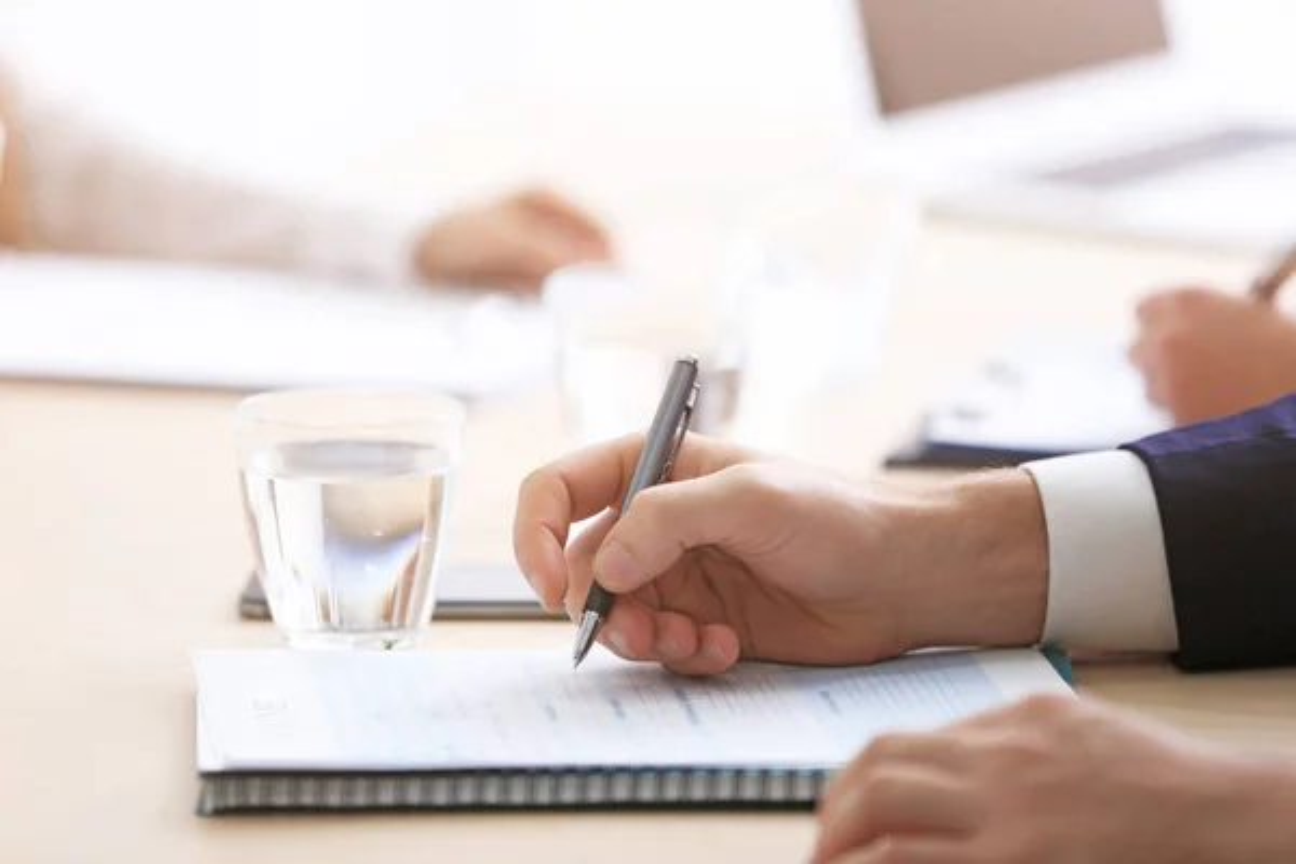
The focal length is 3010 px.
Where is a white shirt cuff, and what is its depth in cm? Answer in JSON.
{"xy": [1104, 556], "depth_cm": 106.2}
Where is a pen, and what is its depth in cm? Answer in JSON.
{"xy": [646, 478], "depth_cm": 104.2}
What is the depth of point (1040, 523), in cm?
107.2
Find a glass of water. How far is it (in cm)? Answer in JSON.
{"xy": [348, 508], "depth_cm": 106.3}
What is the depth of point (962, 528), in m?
1.059
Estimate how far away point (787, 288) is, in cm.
147.5
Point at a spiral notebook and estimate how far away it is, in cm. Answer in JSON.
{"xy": [564, 729], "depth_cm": 95.9}
